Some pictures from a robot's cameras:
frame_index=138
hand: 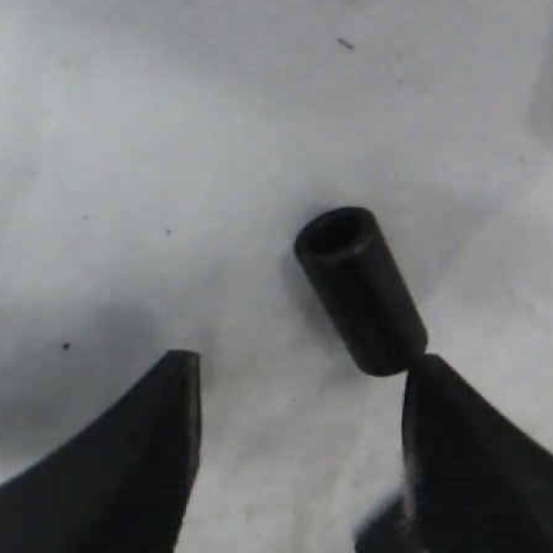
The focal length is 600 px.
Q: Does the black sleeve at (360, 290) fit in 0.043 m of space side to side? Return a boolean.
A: True
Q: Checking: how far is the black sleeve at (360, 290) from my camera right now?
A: Around 0.118 m.
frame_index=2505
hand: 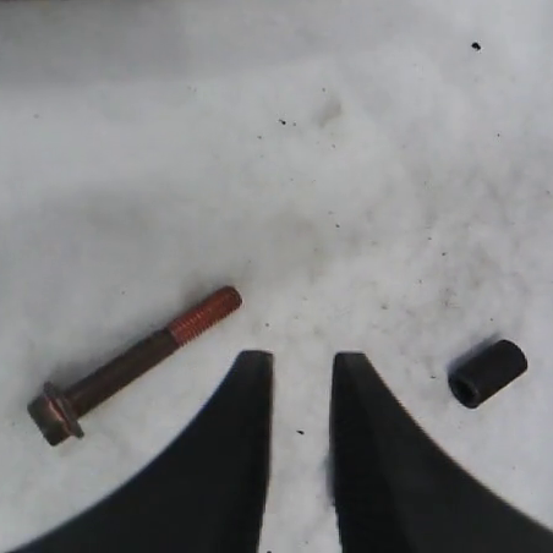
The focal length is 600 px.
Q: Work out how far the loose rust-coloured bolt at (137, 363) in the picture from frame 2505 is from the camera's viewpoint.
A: Around 0.187 m.
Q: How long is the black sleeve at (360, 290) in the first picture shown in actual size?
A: Around 0.038 m.
